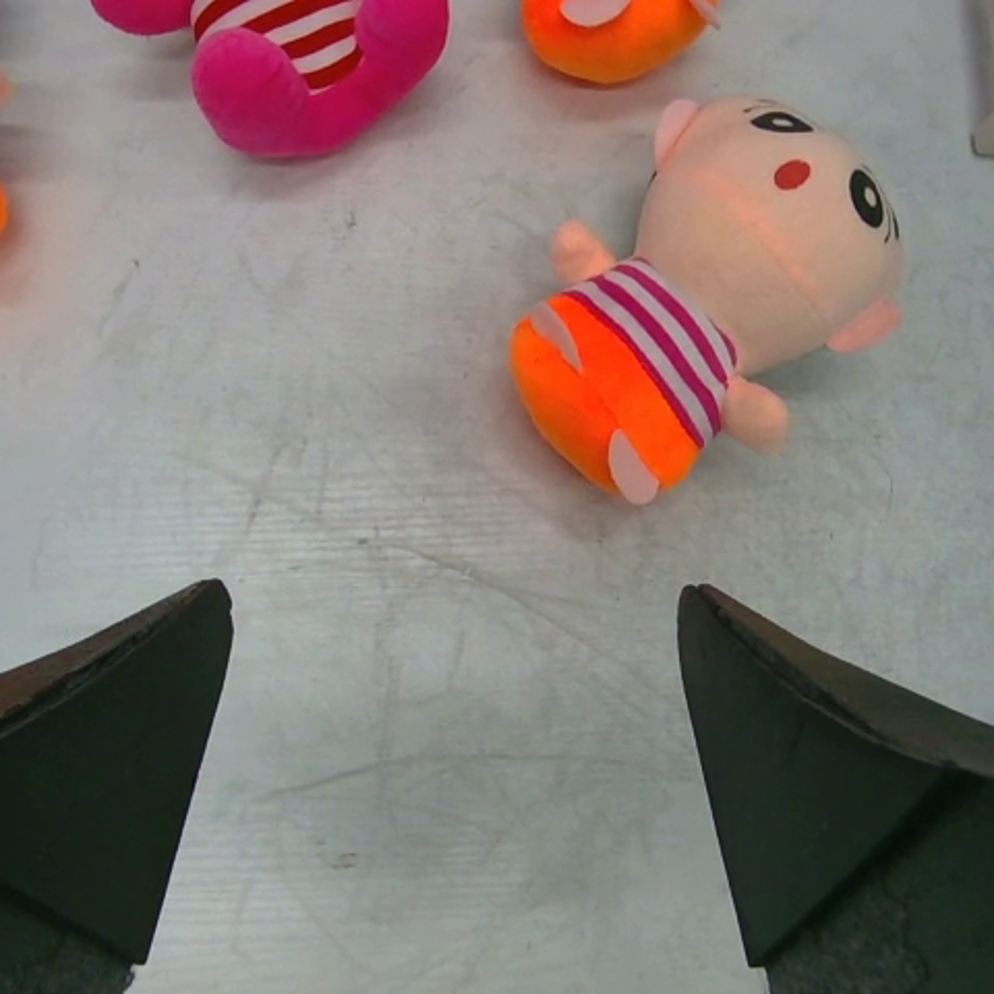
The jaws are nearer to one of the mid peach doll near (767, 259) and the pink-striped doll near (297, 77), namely the mid peach doll.
